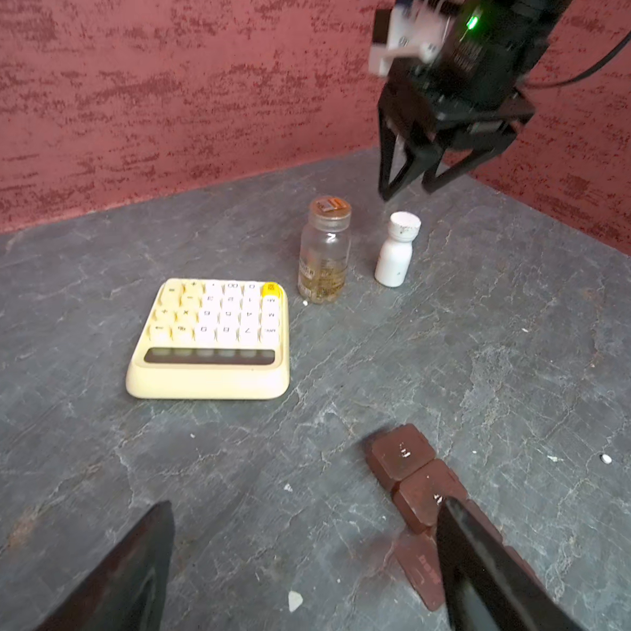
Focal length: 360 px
gripper tip distance to the box near <417, 477>: 0.169 m
